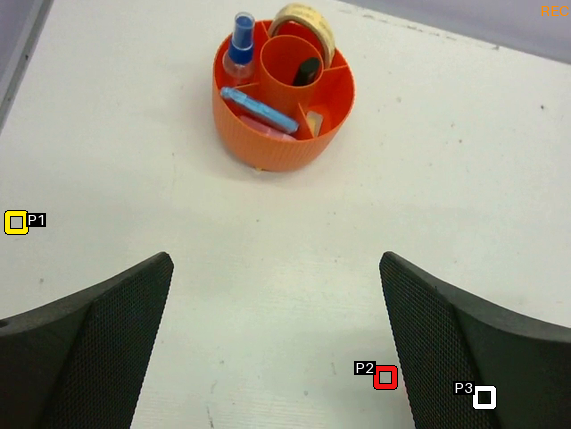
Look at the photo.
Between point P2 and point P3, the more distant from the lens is point P2.
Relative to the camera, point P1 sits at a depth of 0.34 m.
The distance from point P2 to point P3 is 0.34 m.
